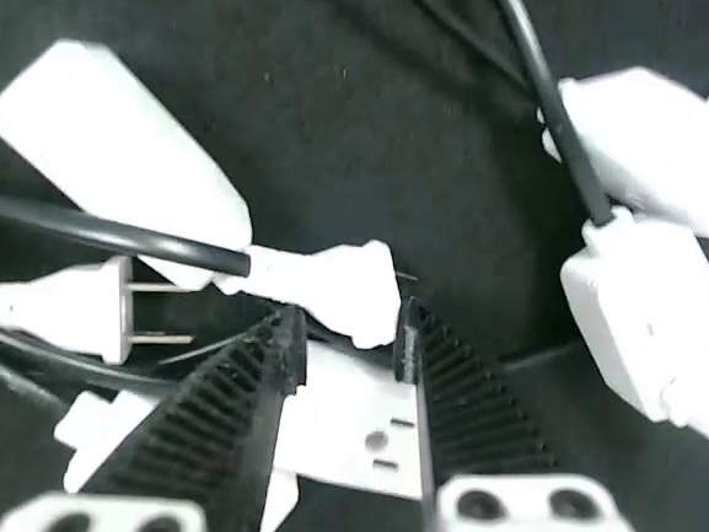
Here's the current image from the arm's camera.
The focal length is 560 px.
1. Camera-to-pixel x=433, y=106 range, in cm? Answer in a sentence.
The distance between the camera and pixel x=433, y=106 comes out to 14.2 centimetres.
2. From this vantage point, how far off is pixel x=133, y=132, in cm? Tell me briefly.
The range from the camera to pixel x=133, y=132 is 11.1 centimetres.
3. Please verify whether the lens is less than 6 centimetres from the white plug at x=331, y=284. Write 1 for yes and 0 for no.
0
